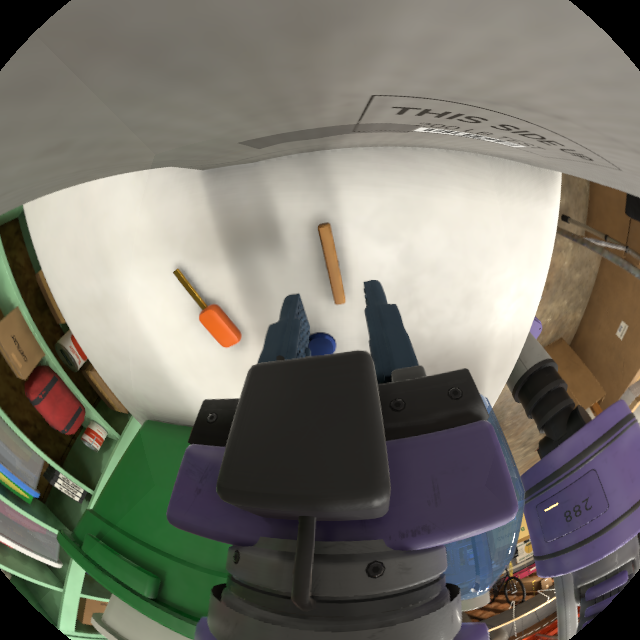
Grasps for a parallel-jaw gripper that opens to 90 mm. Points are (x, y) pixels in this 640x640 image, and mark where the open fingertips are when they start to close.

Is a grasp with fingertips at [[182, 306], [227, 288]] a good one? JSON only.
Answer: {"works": true}

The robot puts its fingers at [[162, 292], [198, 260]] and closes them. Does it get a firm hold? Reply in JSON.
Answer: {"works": false, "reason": "off_balance"}

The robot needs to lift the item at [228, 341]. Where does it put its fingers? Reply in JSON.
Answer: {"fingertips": [[191, 321], [230, 294]]}

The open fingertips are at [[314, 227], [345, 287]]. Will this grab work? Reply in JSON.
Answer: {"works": false, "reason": "finger_hits_object"}

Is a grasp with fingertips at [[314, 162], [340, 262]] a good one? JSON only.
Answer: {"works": false, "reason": "finger_hits_object"}

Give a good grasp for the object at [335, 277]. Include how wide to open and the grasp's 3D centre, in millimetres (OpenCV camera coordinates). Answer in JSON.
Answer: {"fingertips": [[314, 266], [351, 259]], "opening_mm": 33, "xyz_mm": [11, -48, 203]}

